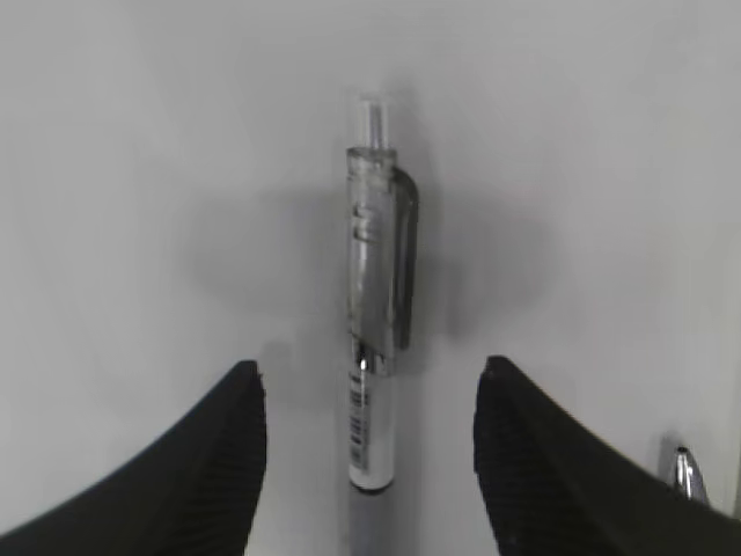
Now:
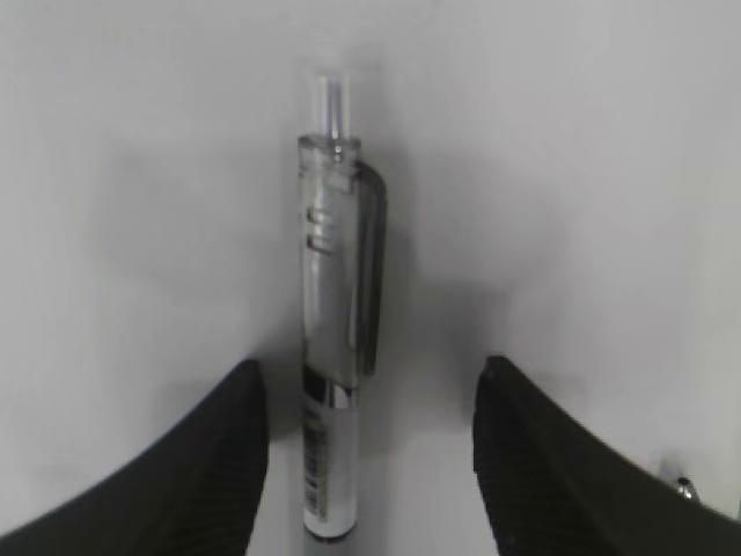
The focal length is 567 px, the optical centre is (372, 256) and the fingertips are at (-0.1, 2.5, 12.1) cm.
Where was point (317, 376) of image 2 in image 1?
[360, 344]
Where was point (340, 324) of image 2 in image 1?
[380, 302]
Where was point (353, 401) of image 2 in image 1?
[391, 370]
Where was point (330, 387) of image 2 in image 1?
[371, 356]
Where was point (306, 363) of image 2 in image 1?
[350, 333]
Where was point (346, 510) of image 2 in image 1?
[385, 465]
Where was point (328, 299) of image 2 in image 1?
[370, 280]
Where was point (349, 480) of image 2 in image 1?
[387, 439]
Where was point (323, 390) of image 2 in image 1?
[365, 358]
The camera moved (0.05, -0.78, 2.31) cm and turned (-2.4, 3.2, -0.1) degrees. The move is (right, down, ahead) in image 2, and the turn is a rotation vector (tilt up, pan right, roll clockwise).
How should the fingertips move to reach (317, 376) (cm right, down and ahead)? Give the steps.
In image 1: (360, 344)
Lens distortion: small
Without the rotation = (360, 344) rotated by (2.4, -3.2, 0.1) degrees = (328, 320)
Parallax in y = 320 - 376 = -56 px
Pixels from centre = 320 - 256 = 64 px
Depth = (focal length * move down - pixels from centre * move ahead) / parallax = (567 * (-0.78) - 64 * 2.31) / (-56) = (-442.26 - 147.84) / (-56) = -590.1 / (-56) = 10.5 cm
Right of the camera = (x - centre x) * depth / focal length = (317 - 372) * 10.5 / 567 = -1.0 cm
Down from the camera = (y - centre y) * depth / focal length = (376 - 256) * 10.5 / 567 = 2.2 cm
From the fingertips = (right, down, depth) - fingertips = (-1.0, 2.2, 10.5) - (-0.1, 2.5, 12.1) = (-0.9, -0.3, -1.6) cm
If I closed now, would that point be between the fingertips? yes
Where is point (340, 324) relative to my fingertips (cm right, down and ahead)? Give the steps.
In image 1: (380, 302)
Lens distortion: small
Without the rotation = (380, 302) rotated by (2.4, -3.2, 0.1) degrees = (348, 278)
Parallax in y = 278 - 324 = -46 px
Pixels from centre = 278 - 256 = 22 px
Depth = (focal length * move down - pixels from centre * move ahead) / parallax = (567 * (-0.78) - 22 * 2.31) / (-46) = (-442.26 - 50.82) / (-46) = -493.08 / (-46) = 10.7 cm
Right of the camera = (x - centre x) * depth / focal length = (340 - 372) * 10.7 / 567 = -0.6 cm
Down from the camera = (y - centre y) * depth / focal length = (324 - 256) * 10.7 / 567 = 1.3 cm
From the fingertips = (right, down, depth) - fingertips = (-0.6, 1.3, 10.7) - (-0.1, 2.5, 12.1) = (-0.5, -1.2, -1.4) cm
If I closed now, would that point be between the fingertips? maybe
